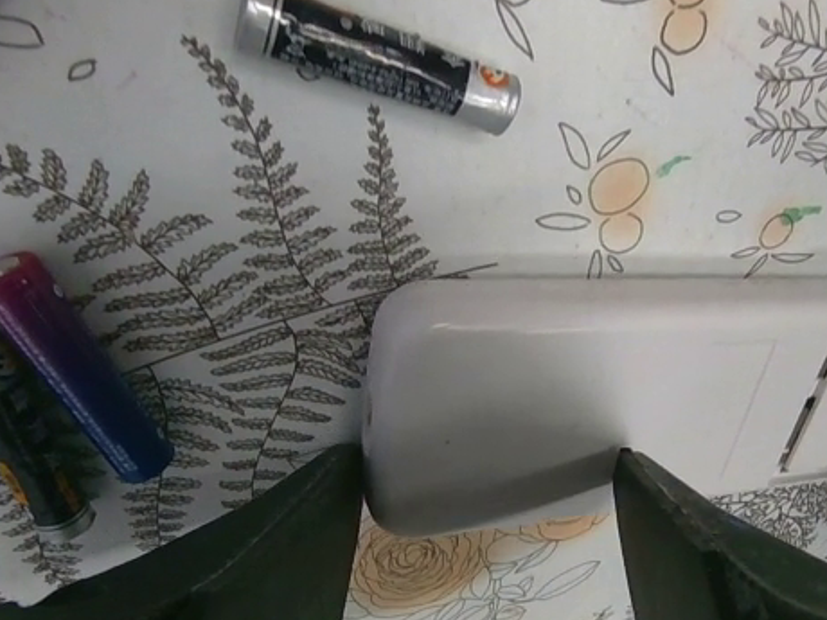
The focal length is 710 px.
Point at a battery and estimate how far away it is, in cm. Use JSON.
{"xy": [286, 26], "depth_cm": 9.6}
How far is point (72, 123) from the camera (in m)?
0.101
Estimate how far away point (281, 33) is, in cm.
9.6
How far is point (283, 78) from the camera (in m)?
0.107
